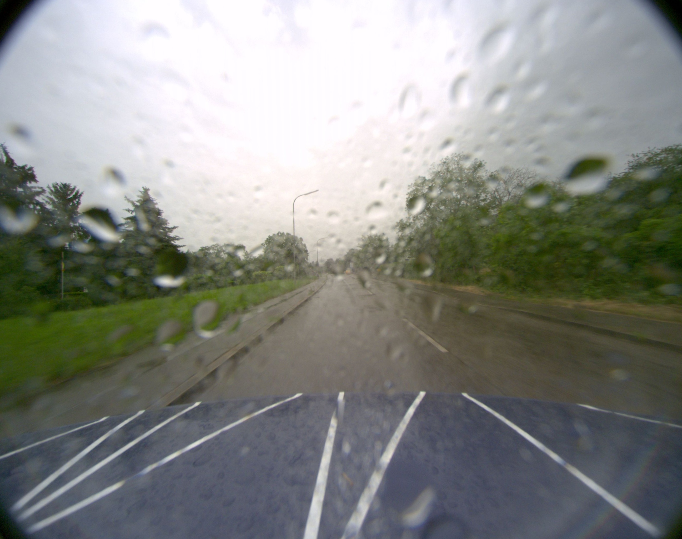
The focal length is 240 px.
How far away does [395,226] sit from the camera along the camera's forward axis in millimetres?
49717

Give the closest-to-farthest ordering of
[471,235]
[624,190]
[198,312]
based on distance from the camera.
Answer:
[198,312]
[471,235]
[624,190]

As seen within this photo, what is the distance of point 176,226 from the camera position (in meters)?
21.8

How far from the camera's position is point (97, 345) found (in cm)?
480

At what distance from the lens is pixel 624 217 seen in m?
32.8

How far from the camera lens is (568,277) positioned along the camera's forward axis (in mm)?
9939

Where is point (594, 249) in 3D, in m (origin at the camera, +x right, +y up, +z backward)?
(9.54, 0.84, -9.06)

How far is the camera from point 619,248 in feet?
26.9

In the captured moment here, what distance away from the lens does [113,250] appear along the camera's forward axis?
60.0 ft

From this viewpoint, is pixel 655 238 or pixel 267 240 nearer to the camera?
pixel 655 238

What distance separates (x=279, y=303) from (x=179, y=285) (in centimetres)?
1727

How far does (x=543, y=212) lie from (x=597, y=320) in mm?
6193

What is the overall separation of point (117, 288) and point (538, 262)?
27.8 m

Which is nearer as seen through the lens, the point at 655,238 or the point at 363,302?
the point at 655,238

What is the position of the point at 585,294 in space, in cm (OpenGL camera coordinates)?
(887, -82, -873)

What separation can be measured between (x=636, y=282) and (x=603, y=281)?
0.97 meters

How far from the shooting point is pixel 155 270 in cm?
2015

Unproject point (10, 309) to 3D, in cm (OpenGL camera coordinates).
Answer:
(-1595, -177, -1149)

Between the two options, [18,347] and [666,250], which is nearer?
[18,347]

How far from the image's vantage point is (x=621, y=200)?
34.1 m

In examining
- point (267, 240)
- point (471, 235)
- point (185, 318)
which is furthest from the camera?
point (267, 240)

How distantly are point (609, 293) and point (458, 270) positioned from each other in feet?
37.2

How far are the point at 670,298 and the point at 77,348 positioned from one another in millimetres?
14213
